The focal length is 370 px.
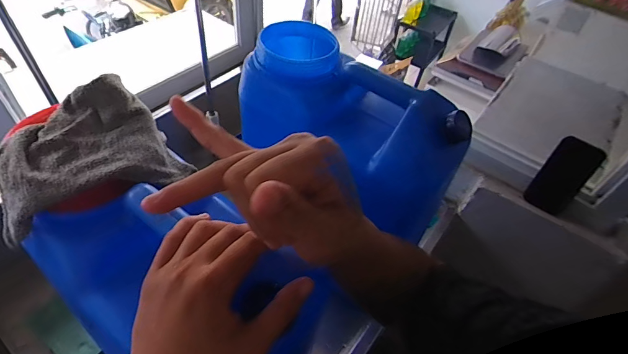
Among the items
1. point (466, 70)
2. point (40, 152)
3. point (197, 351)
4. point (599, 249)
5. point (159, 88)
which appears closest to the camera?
point (197, 351)

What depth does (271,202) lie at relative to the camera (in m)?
0.17

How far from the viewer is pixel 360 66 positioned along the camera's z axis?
478 mm

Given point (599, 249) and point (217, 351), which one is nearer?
point (217, 351)

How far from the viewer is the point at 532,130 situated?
1.17 meters

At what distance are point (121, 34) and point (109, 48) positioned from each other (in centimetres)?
9.1

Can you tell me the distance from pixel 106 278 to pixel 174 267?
118mm

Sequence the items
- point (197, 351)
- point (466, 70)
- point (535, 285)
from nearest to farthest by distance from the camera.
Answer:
point (197, 351), point (535, 285), point (466, 70)

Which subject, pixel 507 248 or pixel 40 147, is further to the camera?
pixel 507 248

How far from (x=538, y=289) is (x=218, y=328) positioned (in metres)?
0.75

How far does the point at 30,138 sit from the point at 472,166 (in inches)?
28.98

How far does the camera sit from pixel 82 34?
86.16 inches

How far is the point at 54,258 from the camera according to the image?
329 millimetres

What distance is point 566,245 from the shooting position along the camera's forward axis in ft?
2.31

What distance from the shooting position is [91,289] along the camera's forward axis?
0.33 m

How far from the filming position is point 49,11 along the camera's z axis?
2.07 m

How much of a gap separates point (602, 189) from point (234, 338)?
698 millimetres

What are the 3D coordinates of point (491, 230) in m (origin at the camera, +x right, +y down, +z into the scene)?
(0.379, 0.115, 0.788)

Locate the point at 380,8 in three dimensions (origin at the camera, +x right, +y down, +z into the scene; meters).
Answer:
(0.475, -1.199, 2.629)

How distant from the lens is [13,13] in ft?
6.57

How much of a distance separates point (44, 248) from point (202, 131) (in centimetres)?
21.7

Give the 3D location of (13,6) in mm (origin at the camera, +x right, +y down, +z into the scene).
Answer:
(-1641, -932, 2021)
